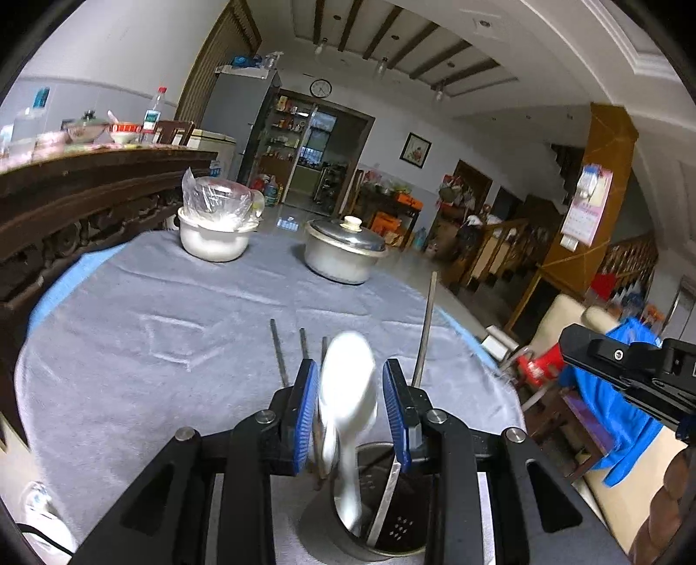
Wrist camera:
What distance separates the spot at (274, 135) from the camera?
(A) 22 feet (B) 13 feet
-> (B) 13 feet
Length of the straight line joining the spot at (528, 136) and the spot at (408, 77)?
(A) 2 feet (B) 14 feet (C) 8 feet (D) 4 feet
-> (C) 8 feet
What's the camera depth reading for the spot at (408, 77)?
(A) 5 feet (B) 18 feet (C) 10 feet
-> (C) 10 feet
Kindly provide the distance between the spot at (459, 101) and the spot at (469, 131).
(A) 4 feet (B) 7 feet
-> (A) 4 feet
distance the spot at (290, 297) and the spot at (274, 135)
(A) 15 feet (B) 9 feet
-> (A) 15 feet
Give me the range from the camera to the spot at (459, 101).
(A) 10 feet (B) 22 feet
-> (A) 10 feet
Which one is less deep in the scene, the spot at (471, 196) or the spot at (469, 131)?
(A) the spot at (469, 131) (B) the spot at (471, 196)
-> (A) the spot at (469, 131)
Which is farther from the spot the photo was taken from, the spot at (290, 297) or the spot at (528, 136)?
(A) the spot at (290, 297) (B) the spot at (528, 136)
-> (B) the spot at (528, 136)
